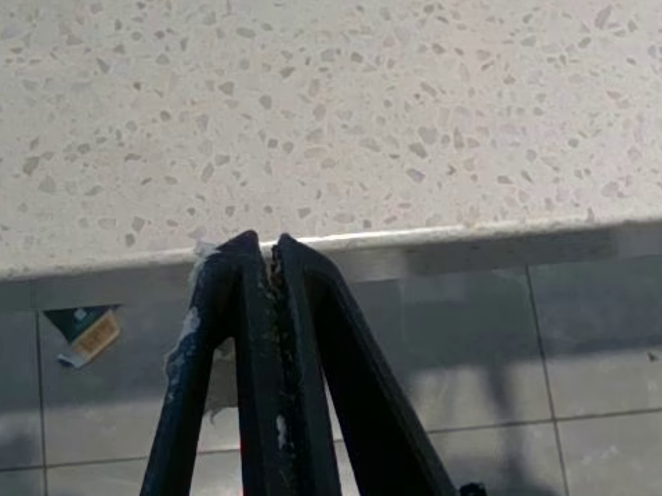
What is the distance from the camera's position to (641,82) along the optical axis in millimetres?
271

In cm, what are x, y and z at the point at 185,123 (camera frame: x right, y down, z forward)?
(-4.1, -3.4, 24.7)

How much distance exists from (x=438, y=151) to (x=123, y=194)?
8.7 cm

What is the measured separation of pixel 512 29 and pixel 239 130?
8.3cm

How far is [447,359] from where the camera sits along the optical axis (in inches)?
43.67

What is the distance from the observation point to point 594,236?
265mm

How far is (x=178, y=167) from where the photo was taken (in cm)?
24.3

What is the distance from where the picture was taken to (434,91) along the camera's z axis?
0.26 meters

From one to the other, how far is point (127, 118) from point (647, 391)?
3.313ft

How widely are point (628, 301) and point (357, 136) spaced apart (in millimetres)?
987

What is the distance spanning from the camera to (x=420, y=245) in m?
0.25

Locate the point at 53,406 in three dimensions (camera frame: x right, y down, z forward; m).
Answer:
(-0.331, 0.189, 1.025)

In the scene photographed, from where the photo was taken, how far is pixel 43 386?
3.381ft

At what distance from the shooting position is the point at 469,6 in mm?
270

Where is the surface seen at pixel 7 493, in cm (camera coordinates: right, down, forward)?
(-37.6, 28.6, 98.7)

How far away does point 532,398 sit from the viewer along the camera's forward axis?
43.74 inches

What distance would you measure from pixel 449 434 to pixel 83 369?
0.44 m

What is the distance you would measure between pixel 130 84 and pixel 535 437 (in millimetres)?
937
